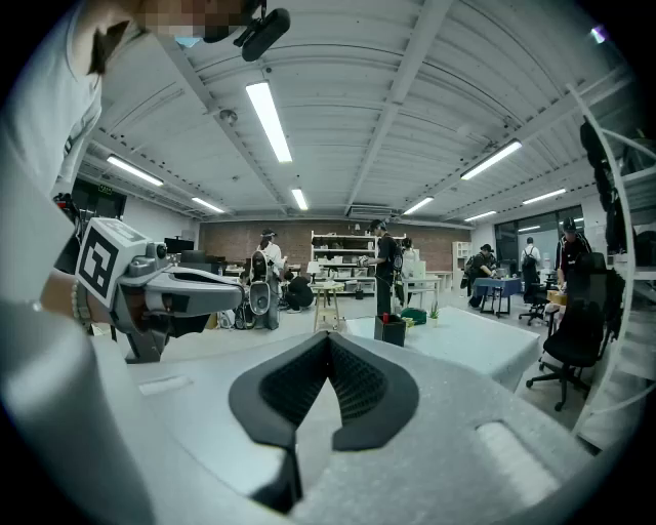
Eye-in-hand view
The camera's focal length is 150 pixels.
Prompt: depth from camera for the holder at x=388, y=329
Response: Around 1.5 feet.

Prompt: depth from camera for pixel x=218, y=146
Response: Around 5.9 feet.

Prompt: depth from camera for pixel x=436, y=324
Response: Around 2.1 feet.

